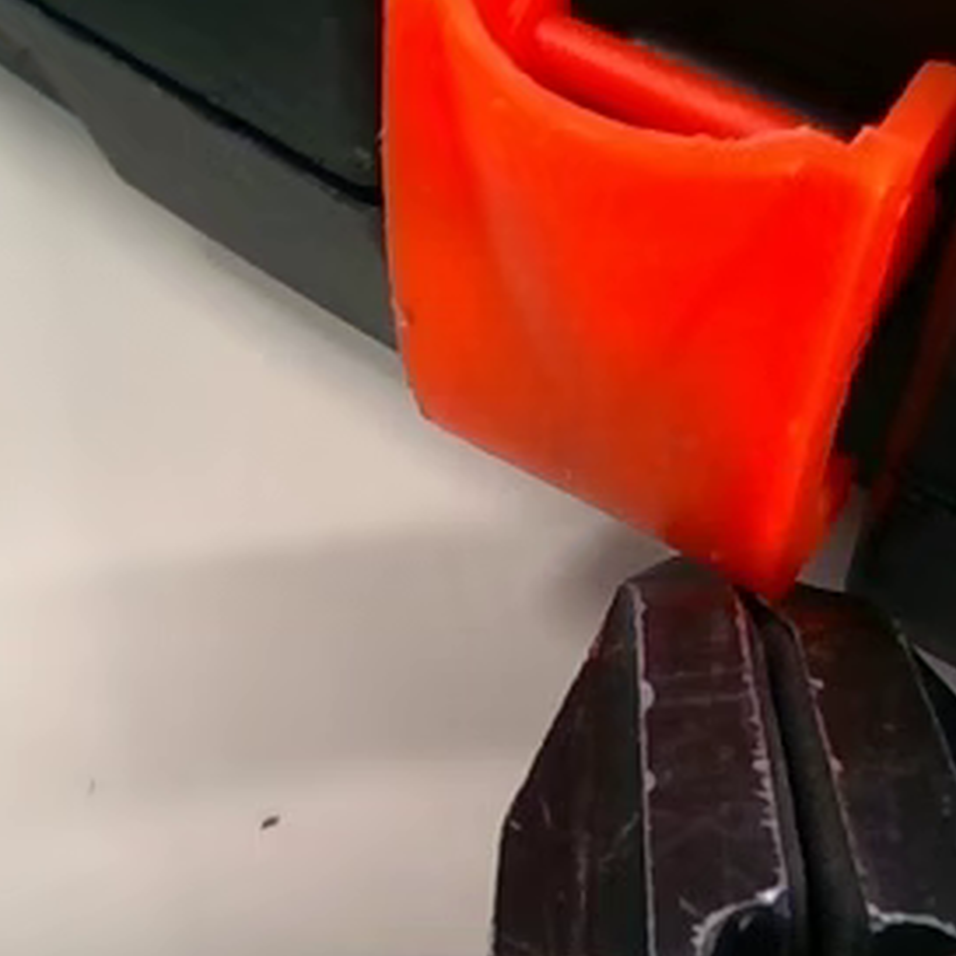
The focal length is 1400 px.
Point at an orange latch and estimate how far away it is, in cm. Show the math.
Location: (642, 264)
Opposite edges: (386, 134), (865, 333)
Apparent size = sqrt((865 - 386)^2 + (333 - 134)^2) = 519 px
True size: about 2.7 cm
Depth = focal length * true size / apparent size = 1400 * 2.7 / 519 = 7.3 cm
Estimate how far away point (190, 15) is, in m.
0.084
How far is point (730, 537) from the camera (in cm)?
8.1
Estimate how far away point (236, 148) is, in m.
0.097
